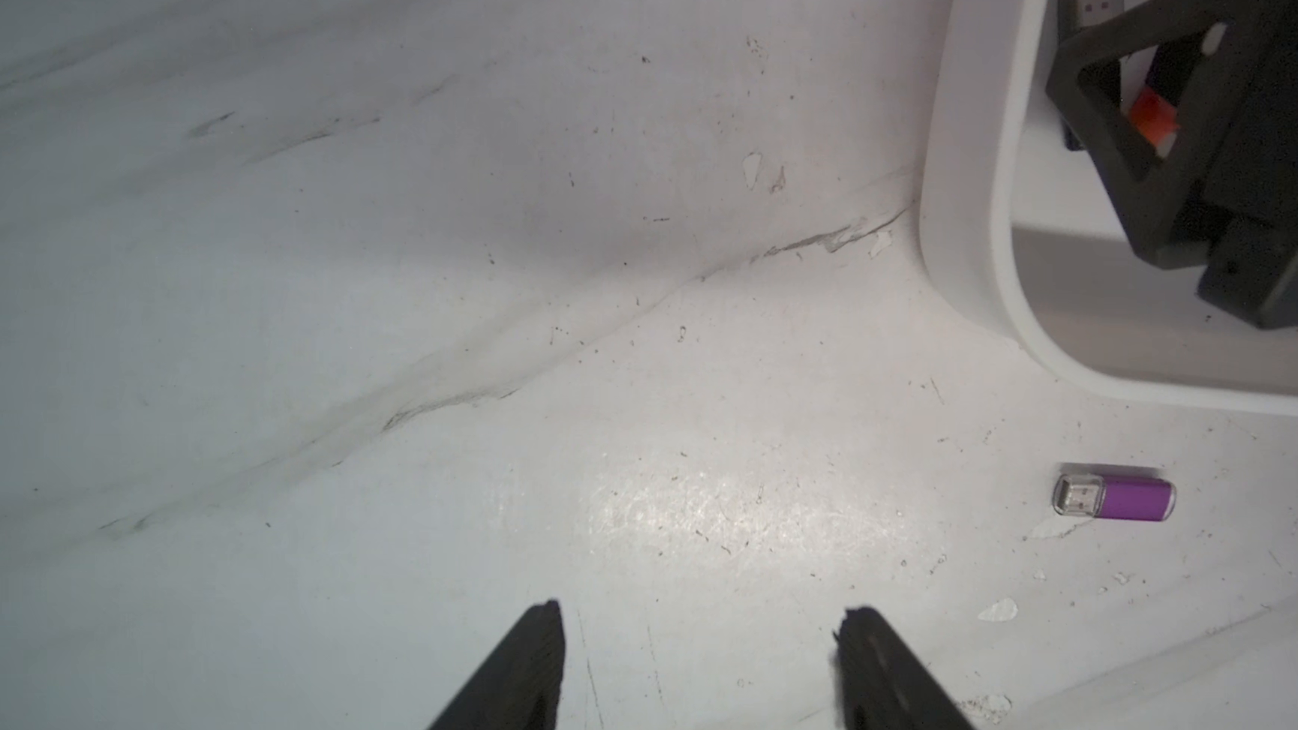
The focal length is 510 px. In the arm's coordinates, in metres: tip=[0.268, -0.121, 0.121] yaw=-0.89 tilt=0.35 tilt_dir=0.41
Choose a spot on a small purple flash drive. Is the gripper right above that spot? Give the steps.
Small purple flash drive: at (1114, 497)
Where the gripper would land: (684, 447)
Gap right in the image ≈ 0.180 m
Gap up in the image ≈ -0.025 m
Image right, in the arm's axes = (cos(yaw), sin(yaw)) = (cos(-0.89), sin(-0.89)) = (0.629, -0.777)
Image up, in the arm's axes = (-sin(yaw), cos(yaw)) = (0.777, 0.629)
Move = gap right × image right + gap up × image up = 0.180 × (0.629, -0.777) + (-0.025) × (0.777, 0.629) = (0.094, -0.156) m
Target = tip + move = (0.268, -0.121) + (0.094, -0.156) = (0.362, -0.277) m
Length of the move = √(0.094² + (-0.156)²) = 0.182 m
Lined up (within 0.02 m)? 0.182 ≥ 0.02, so no
